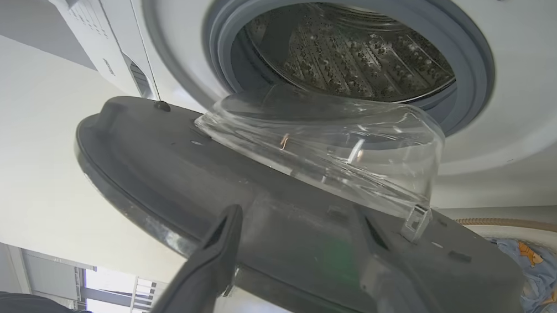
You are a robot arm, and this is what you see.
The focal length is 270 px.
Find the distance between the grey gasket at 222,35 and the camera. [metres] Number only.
0.269

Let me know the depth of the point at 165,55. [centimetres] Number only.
32.9

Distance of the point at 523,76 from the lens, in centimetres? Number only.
20.6

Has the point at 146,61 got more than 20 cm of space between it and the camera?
yes

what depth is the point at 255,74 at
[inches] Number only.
15.9

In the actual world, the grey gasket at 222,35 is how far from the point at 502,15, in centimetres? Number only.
22.2

